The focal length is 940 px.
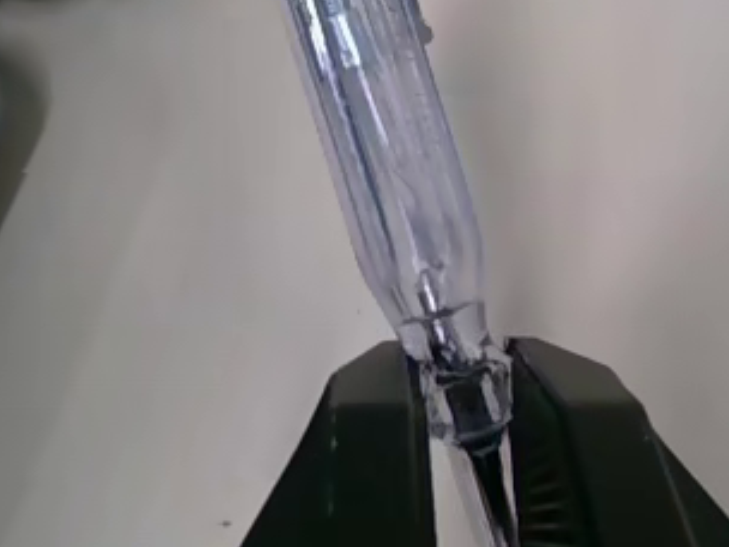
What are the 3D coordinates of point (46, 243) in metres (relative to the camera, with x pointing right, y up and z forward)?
(-0.053, 0.005, 0.156)

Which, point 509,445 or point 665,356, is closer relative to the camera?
point 509,445

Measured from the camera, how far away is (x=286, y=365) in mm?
145

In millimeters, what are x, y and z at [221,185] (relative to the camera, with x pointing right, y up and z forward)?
(-23, 14, 152)

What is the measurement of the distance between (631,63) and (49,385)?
0.106 metres

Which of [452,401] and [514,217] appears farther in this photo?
[514,217]

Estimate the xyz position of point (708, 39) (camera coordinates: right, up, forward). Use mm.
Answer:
(53, 36, 144)

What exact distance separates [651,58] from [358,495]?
0.336 ft

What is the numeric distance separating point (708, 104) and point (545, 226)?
3.1 cm

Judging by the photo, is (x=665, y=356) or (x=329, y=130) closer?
(x=329, y=130)

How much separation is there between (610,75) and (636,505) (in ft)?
0.307

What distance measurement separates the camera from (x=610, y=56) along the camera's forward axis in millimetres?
147

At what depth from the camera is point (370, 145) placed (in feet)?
0.305

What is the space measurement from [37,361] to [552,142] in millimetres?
89

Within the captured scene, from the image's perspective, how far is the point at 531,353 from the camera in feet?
0.295

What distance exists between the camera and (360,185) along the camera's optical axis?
9.4 cm

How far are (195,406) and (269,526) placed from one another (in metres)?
0.080

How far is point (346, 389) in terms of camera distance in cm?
8.1

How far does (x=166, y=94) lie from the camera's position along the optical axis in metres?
0.157

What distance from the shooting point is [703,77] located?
143 millimetres

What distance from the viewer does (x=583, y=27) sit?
14.8 centimetres
